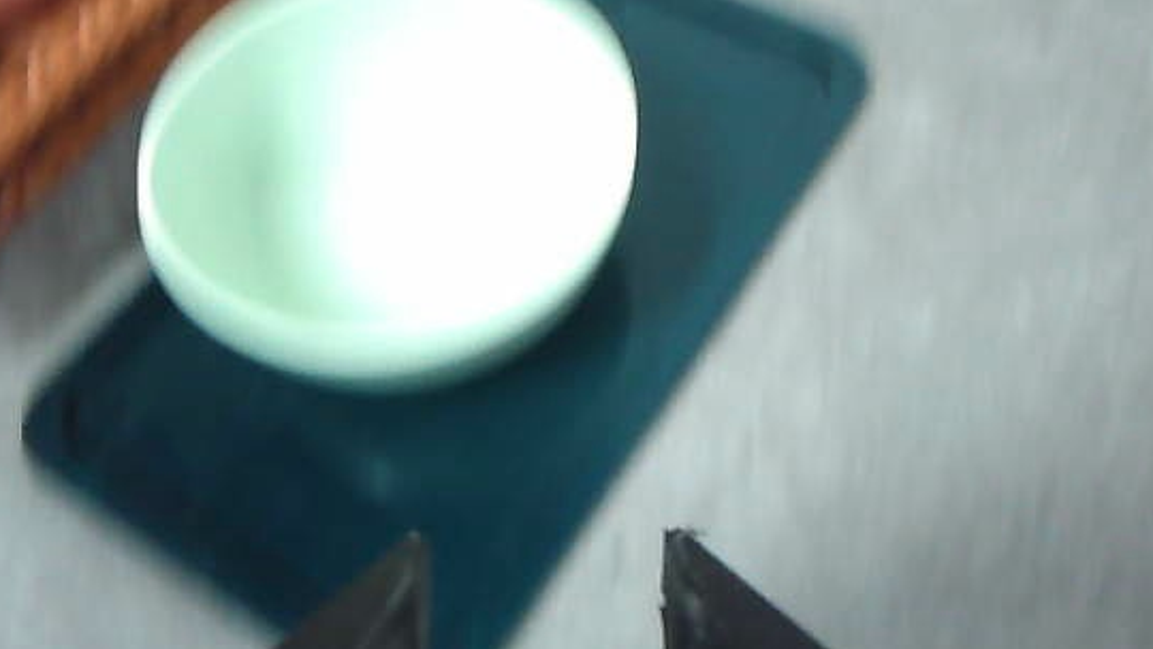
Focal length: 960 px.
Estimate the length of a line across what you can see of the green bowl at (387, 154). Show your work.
Actual size ≈ 13.2 cm
Opposite edges: (139, 166), (633, 166)
Apparent size = 633 − 139 = 494 px
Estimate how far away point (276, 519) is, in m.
0.274
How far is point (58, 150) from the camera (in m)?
0.331
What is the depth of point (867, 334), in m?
0.290
